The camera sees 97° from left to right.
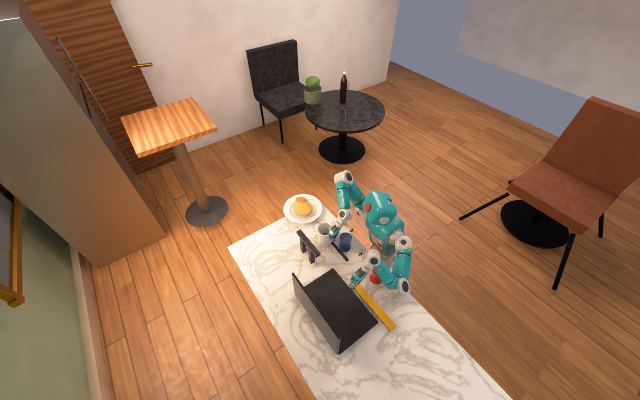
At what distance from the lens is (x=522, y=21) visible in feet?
14.69

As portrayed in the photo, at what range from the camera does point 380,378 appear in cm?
114.8

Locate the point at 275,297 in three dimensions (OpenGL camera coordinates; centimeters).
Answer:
(-21.6, -47.4, -137.7)

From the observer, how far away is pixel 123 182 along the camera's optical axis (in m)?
2.00

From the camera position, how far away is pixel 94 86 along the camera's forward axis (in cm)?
240.8

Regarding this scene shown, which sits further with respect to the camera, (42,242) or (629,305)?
(629,305)

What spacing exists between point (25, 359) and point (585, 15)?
652.4 centimetres

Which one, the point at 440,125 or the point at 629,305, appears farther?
the point at 440,125

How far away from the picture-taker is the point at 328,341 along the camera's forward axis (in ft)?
3.94

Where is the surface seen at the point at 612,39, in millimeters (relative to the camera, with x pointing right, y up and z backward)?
(3902, 2141, -3778)

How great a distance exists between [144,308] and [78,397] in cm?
61.5

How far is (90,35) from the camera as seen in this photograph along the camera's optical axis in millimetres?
2204

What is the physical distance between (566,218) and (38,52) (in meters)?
3.38

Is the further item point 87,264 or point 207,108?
point 207,108

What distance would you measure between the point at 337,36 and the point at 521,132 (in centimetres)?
266.0

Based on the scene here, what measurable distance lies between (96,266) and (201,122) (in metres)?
1.48

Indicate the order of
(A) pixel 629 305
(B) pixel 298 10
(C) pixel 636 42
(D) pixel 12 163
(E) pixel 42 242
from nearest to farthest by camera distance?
(D) pixel 12 163
(E) pixel 42 242
(A) pixel 629 305
(B) pixel 298 10
(C) pixel 636 42

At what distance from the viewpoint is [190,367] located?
1833 mm

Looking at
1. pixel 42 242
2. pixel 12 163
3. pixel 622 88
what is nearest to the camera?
pixel 12 163

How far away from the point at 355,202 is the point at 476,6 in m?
5.36

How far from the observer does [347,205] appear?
58.25 inches

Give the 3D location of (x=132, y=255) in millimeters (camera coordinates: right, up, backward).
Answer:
(-1587, -470, -2397)

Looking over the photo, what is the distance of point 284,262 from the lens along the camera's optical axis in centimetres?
150.7
